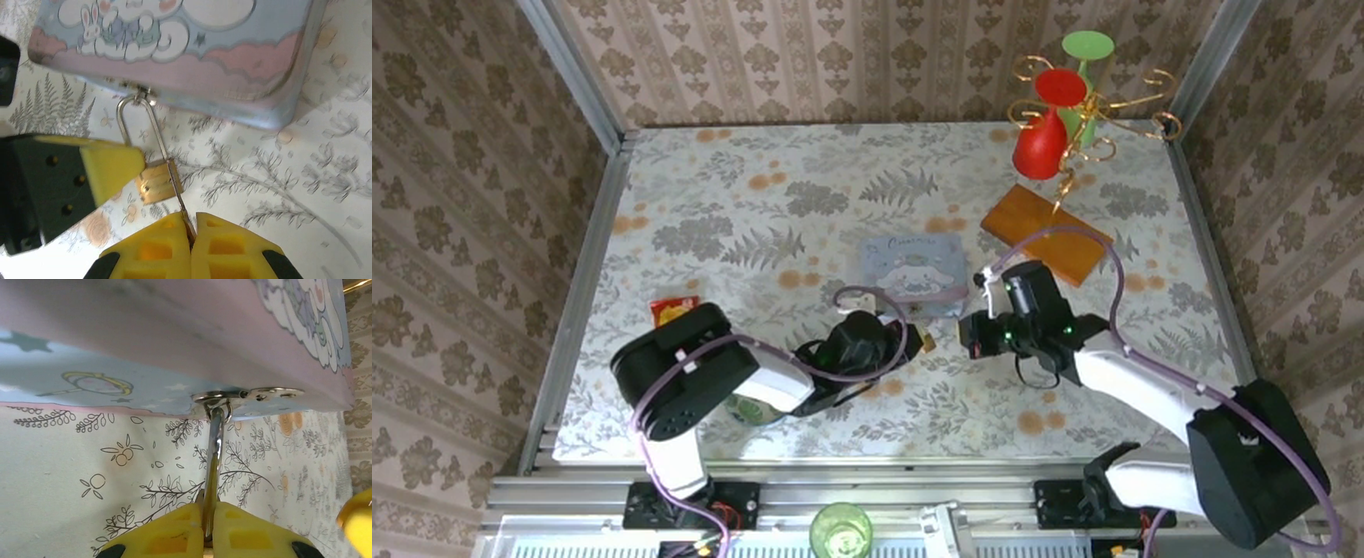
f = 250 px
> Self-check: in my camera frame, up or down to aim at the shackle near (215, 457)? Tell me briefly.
Up, toward the shackle near (215, 457).
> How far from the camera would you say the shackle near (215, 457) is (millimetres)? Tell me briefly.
Looks like 76 millimetres.
